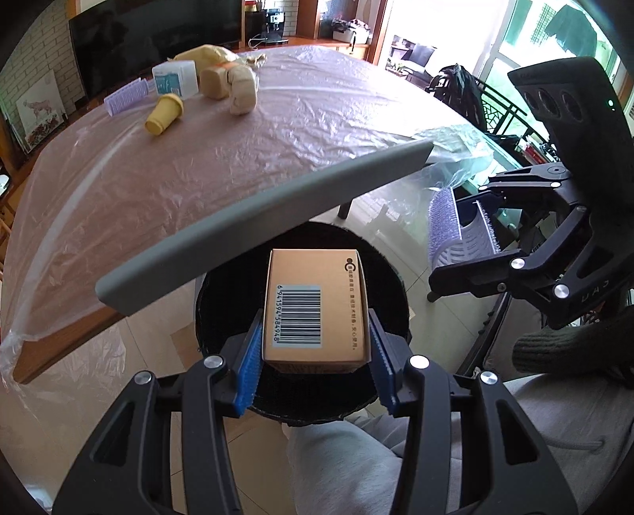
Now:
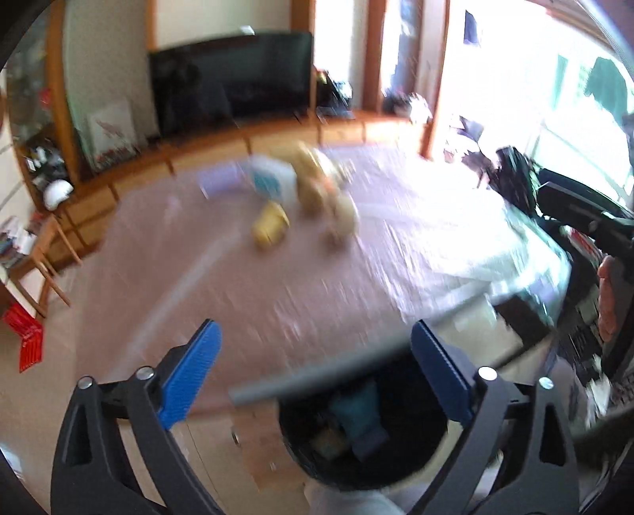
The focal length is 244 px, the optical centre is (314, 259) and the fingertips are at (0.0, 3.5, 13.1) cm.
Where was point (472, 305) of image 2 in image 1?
[408, 158]
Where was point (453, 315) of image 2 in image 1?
[381, 166]
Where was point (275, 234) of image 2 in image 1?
[167, 119]
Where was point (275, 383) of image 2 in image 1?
[138, 260]
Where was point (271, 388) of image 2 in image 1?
[133, 267]
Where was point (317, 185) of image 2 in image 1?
[218, 69]
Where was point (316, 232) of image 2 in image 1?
[215, 113]
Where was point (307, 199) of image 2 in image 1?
[207, 84]
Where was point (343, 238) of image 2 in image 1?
[244, 112]
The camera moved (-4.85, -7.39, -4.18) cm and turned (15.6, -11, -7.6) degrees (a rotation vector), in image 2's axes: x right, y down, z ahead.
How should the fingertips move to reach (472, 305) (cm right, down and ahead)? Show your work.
Same point in image 1: (408, 158)
Lens distortion: too large to triangulate
Estimated depth ≈ 22.9 cm
Right of the camera ≈ 17.8 cm
Down from the camera ≈ 5.2 cm
From the fingertips = (right, down, depth) - fingertips = (17.8, 5.2, 22.9) - (0.0, 3.5, 13.1) = (17.8, 1.7, 9.8) cm
Between the fingers? no
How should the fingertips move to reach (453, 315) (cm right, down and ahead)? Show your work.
Same point in image 1: (381, 166)
Lens distortion: too large to triangulate
Estimated depth ≈ 21.6 cm
Right of the camera ≈ 14.2 cm
Down from the camera ≈ 5.8 cm
From the fingertips = (right, down, depth) - fingertips = (14.2, 5.8, 21.6) - (0.0, 3.5, 13.1) = (14.2, 2.3, 8.5) cm
Between the fingers? no
